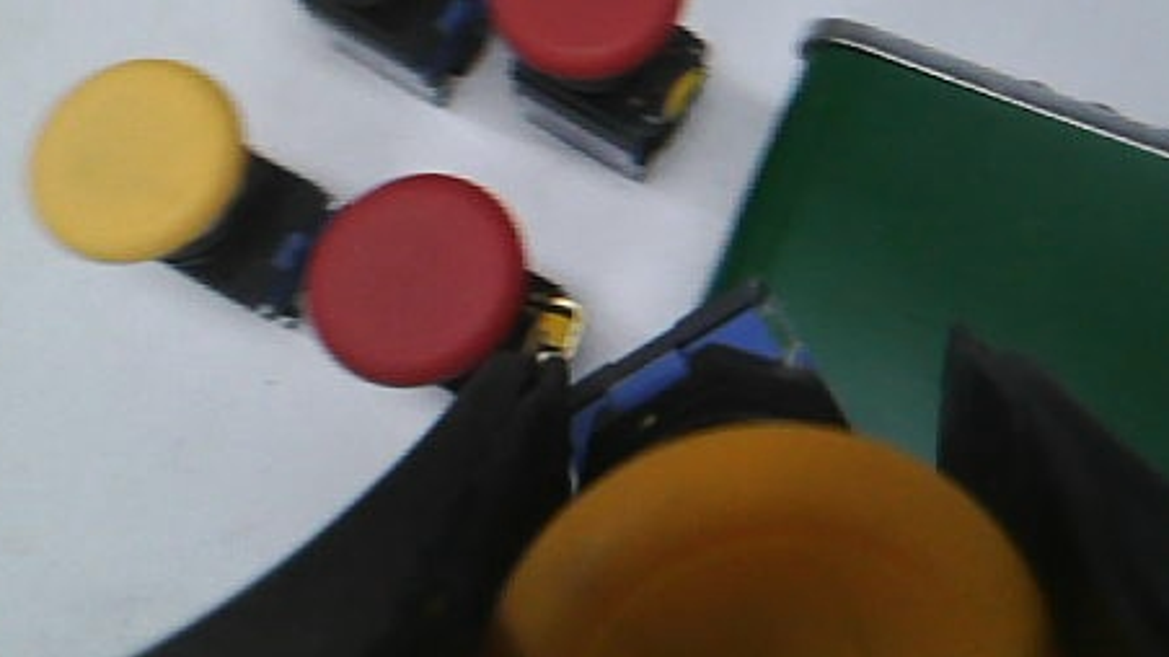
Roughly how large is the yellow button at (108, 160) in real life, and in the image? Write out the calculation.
Physical span ≈ 3.7 cm
Edge pixels: (32, 160), (246, 160)
Span in pixels = 246 - 32 = 214 px
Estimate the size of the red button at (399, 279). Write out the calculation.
Physical span ≈ 3.7 cm
Edge pixels: (309, 279), (523, 279)
Span in pixels = 523 - 309 = 214 px
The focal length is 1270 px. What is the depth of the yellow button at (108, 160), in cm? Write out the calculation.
Depth = focal length × physical span / span in pixels = 1270 × 3.7 / 214 = 22.0 cm
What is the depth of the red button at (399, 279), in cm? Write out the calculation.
Depth = focal length × physical span / span in pixels = 1270 × 3.7 / 214 = 22.0 cm
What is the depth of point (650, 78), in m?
0.27
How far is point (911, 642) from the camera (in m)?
0.08
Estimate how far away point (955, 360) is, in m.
0.13
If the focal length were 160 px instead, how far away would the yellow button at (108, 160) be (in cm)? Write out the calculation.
Depth = focal length × physical span / span in pixels = 160 × 3.7 / 214 = 2.8 cm
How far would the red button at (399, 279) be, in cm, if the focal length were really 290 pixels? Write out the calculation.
Depth = focal length × physical span / span in pixels = 290 × 3.7 / 214 = 5.0 cm
